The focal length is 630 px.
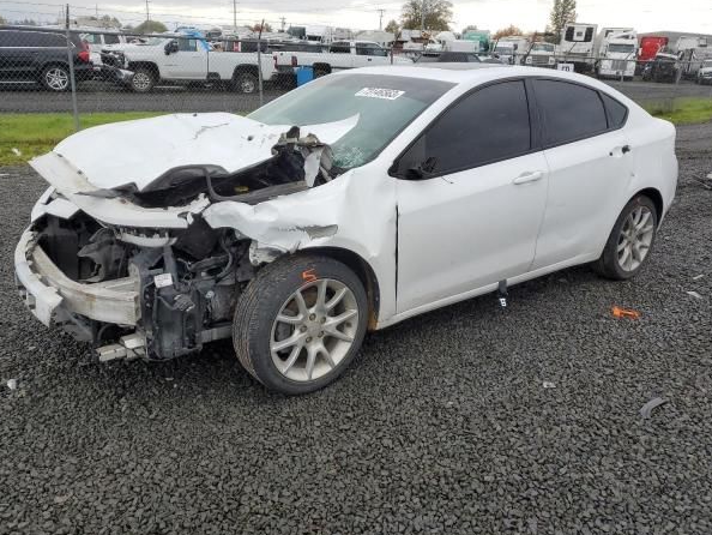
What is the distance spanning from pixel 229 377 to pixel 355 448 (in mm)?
886

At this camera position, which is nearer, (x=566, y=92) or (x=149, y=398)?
(x=149, y=398)

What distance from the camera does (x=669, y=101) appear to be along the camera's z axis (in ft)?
57.9

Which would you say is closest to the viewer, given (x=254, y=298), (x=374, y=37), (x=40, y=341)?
(x=254, y=298)

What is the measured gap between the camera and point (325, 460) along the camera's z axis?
279 centimetres

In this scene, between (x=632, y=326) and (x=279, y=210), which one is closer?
(x=279, y=210)

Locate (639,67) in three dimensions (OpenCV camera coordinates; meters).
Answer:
(17.60, -12.40, 39.06)

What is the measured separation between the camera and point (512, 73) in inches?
160

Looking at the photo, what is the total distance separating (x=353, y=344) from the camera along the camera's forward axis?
3.39 meters

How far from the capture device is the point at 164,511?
8.01 ft

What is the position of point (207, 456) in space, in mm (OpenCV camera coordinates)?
(-657, 837, 2769)

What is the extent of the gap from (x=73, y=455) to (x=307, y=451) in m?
1.02

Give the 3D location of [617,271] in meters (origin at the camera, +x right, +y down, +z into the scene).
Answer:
(2.02, 0.03, 4.87)

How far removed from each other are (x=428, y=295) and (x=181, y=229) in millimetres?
1499

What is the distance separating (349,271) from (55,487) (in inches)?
64.4

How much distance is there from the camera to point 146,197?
2967mm

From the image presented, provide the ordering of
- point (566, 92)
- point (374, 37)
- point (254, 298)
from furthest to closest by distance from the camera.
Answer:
point (374, 37)
point (566, 92)
point (254, 298)

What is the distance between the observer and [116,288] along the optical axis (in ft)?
9.45

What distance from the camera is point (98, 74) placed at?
1497 centimetres

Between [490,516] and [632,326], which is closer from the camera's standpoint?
[490,516]

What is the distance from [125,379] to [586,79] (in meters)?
3.66

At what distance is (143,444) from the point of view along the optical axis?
9.25 feet

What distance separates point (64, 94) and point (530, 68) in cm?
1392
